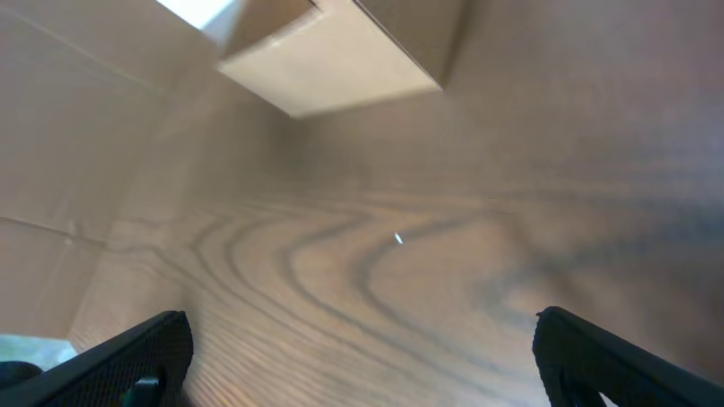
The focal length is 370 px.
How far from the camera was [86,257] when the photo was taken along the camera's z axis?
2.588ft

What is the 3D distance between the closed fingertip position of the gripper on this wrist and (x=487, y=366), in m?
0.117

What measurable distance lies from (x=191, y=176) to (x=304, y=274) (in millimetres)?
367

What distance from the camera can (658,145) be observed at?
0.163 metres

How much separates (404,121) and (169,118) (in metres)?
0.728

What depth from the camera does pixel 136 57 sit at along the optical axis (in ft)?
2.814

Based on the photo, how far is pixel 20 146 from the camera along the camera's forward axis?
723 millimetres

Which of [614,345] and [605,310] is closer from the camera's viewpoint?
[614,345]

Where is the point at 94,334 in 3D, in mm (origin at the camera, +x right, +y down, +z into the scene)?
(-469, 235, 645)

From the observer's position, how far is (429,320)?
0.693ft

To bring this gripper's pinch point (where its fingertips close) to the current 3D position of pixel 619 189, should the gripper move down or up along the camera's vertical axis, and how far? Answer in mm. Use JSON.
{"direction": "up", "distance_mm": 41}

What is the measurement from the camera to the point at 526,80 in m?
0.222

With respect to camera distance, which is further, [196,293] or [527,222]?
[196,293]

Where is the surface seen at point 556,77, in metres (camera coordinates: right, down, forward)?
(0.114, -0.072, 0.210)

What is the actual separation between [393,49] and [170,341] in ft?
0.708

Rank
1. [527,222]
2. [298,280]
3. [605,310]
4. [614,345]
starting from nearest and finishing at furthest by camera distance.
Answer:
[614,345]
[605,310]
[527,222]
[298,280]

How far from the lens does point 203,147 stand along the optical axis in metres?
0.589

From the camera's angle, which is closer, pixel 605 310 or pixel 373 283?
pixel 605 310

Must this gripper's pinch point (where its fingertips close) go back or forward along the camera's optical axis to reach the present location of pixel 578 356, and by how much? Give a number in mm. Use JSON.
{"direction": "back", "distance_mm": 19}

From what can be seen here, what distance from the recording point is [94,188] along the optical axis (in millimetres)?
802

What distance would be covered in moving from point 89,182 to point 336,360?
0.809m

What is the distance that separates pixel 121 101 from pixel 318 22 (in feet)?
2.650

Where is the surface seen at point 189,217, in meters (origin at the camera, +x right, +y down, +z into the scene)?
(-0.243, 0.023, 0.526)

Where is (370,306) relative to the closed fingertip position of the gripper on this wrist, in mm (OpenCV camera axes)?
(8, 35, 149)

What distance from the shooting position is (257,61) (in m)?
0.301

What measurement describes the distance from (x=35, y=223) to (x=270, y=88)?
70.7cm

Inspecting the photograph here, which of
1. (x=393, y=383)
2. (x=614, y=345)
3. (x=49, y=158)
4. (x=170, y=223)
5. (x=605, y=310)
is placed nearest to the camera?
(x=614, y=345)
